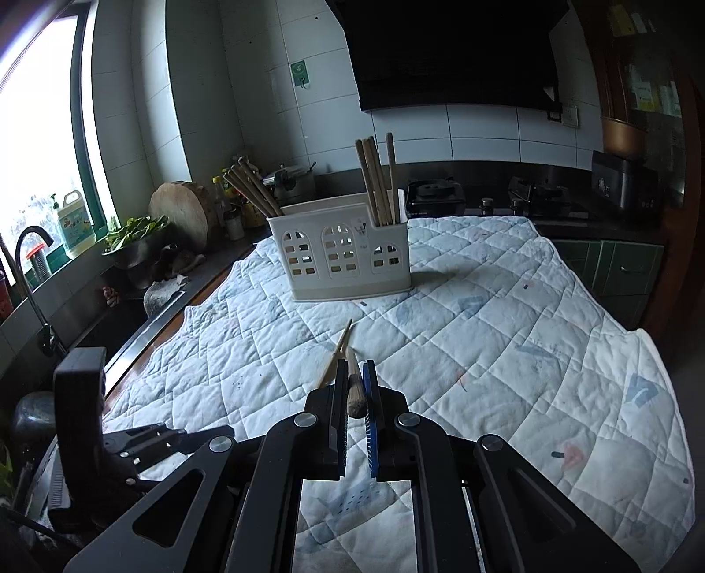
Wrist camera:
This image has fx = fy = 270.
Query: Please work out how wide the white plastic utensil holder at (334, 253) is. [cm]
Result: 18.4
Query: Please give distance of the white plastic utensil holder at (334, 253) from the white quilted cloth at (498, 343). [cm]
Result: 24.3
